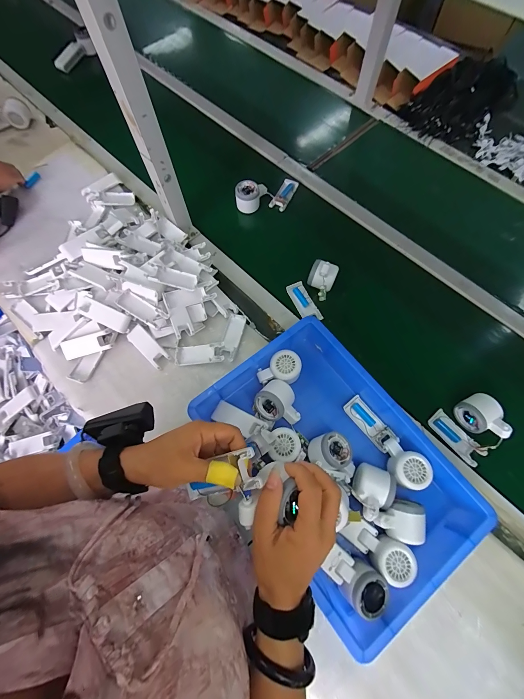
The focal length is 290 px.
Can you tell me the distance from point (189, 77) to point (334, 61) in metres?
0.665

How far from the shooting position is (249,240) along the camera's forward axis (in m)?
0.776

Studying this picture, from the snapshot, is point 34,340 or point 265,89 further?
point 265,89

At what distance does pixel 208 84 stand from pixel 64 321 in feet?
4.023

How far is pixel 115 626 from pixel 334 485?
0.206m

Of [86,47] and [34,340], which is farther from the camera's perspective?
[86,47]

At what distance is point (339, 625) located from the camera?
1.270ft

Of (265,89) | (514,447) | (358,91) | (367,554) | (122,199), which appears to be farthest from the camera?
(265,89)

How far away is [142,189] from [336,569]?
0.909 m

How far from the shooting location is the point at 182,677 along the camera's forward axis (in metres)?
0.205

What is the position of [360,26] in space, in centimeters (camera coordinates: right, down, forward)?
(33.2, -109.1, 98.0)

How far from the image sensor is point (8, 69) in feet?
3.048

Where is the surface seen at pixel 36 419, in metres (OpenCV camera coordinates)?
(-0.535, 0.167, 0.688)

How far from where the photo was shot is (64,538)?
22.6cm

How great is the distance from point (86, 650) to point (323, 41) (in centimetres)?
141.4

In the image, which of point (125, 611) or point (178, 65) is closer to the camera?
point (125, 611)

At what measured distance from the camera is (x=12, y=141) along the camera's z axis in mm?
848

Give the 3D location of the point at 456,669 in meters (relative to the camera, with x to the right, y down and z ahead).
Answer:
(0.281, 0.462, 0.420)

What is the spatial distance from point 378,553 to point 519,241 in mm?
771

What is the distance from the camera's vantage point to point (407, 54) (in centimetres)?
87.2

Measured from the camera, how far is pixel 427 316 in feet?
2.547

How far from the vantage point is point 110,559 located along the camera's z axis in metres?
0.240

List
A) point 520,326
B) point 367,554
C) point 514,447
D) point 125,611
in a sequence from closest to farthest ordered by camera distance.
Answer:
point 125,611 → point 367,554 → point 514,447 → point 520,326
